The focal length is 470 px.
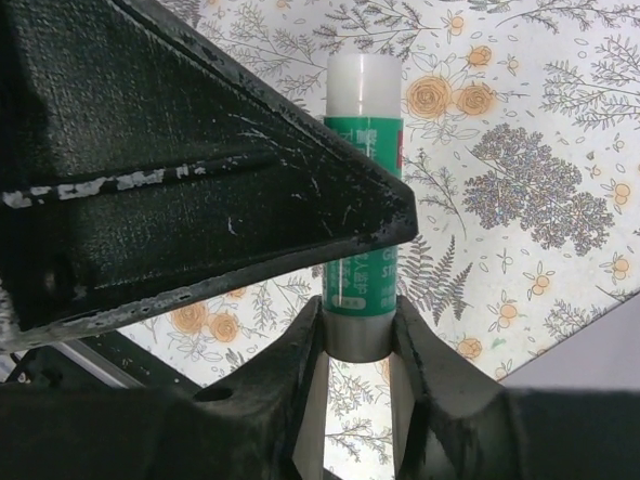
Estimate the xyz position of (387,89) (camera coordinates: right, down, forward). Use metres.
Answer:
(0.015, -0.034, 0.105)

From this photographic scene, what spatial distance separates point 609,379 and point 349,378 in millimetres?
209

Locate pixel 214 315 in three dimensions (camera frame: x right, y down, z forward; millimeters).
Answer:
(-100, 73, 458)

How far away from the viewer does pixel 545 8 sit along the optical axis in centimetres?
38.7

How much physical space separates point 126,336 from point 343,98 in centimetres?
45.0

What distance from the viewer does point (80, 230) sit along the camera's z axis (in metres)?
0.086

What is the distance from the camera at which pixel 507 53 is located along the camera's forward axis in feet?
1.290

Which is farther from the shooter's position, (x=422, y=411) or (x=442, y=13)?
(x=442, y=13)

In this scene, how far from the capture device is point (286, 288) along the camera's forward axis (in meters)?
0.436

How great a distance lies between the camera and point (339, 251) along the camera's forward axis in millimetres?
102

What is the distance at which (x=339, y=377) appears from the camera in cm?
41.3

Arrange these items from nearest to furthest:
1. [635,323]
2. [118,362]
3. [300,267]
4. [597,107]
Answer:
1. [300,267]
2. [635,323]
3. [597,107]
4. [118,362]

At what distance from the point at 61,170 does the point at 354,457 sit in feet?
1.260

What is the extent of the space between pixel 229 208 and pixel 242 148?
12mm

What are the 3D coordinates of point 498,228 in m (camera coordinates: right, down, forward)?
(0.150, -0.010, 0.381)

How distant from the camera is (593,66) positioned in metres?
0.369

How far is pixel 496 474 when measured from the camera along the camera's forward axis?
0.143 feet

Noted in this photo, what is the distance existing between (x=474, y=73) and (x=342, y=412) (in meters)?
0.319

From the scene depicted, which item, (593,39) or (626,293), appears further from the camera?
(593,39)

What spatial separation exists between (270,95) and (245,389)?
54mm

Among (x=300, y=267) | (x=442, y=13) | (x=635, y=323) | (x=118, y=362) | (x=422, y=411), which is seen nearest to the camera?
(x=422, y=411)

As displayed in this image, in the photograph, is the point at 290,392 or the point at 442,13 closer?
the point at 290,392

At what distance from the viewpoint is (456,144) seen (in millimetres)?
399
